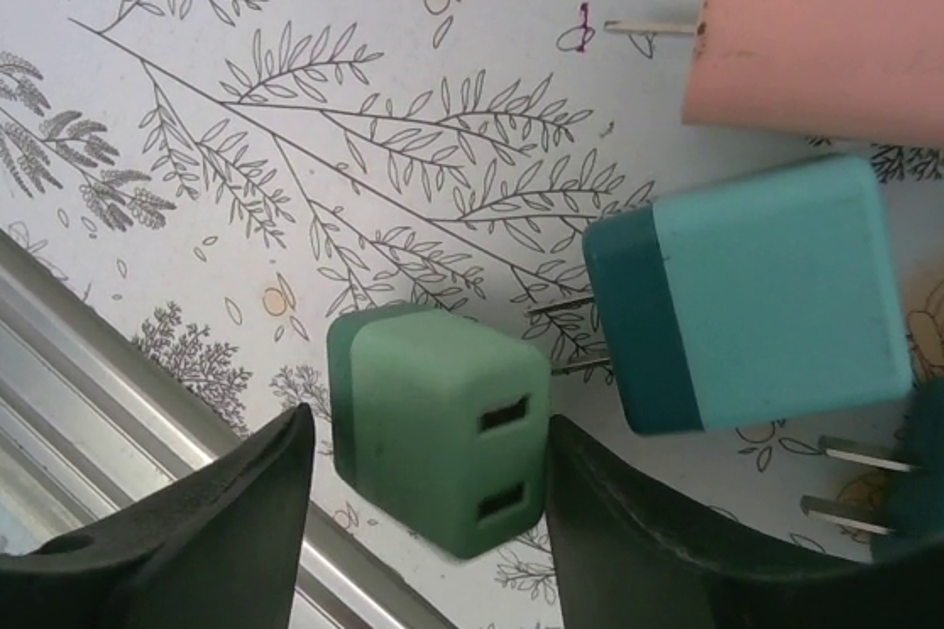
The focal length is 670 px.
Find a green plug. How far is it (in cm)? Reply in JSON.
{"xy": [439, 428], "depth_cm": 11.9}
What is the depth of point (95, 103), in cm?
18.0
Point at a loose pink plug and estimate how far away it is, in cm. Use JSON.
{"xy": [836, 34], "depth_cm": 9.2}
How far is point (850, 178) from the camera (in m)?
0.098
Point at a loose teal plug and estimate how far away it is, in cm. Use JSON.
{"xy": [762, 293], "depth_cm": 10.5}
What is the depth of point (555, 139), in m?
0.136
